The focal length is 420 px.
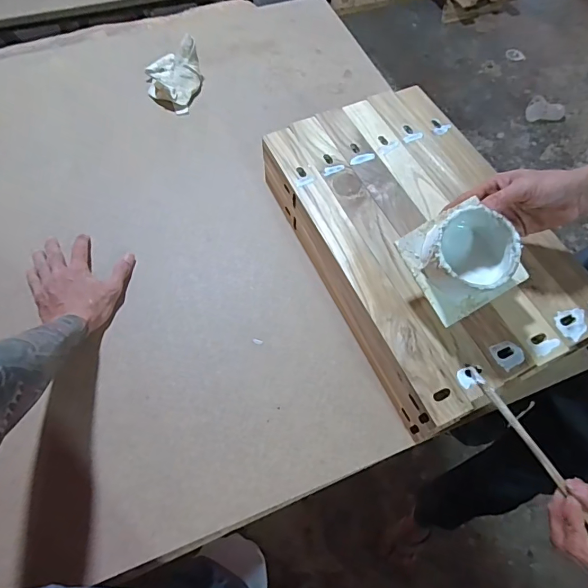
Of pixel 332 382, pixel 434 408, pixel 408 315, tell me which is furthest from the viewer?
pixel 332 382

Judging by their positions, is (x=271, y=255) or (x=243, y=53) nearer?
(x=271, y=255)

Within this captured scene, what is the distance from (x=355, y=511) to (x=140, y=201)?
1.099m

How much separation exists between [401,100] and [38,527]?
73.2cm

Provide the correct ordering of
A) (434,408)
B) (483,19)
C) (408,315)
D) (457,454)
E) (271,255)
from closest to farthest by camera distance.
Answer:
(434,408), (408,315), (271,255), (457,454), (483,19)

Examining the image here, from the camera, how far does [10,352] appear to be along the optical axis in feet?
1.137

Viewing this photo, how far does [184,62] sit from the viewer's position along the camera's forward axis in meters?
0.751

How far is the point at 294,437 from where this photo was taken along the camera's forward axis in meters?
0.506

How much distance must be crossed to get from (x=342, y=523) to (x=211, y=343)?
96.8 centimetres

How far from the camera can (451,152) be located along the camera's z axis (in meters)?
0.602

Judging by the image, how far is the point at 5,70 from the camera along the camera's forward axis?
2.720 ft

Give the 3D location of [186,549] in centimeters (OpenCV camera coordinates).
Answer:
(-11.7, 27.9, 45.7)

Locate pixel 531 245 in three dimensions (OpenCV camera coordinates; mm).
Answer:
(300, -62, 529)

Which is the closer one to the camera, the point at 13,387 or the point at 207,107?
the point at 13,387

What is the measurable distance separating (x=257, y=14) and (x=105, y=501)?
943 millimetres

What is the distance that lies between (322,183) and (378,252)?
0.129m

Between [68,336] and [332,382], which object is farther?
[332,382]

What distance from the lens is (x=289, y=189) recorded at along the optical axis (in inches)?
22.75

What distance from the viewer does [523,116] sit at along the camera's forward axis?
2.003 m

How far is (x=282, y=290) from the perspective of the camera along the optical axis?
1.950ft

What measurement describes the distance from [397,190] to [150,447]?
1.482 ft

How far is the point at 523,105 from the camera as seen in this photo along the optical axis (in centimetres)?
202.0

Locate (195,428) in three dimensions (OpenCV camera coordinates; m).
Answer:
(-0.120, 0.163, 0.506)
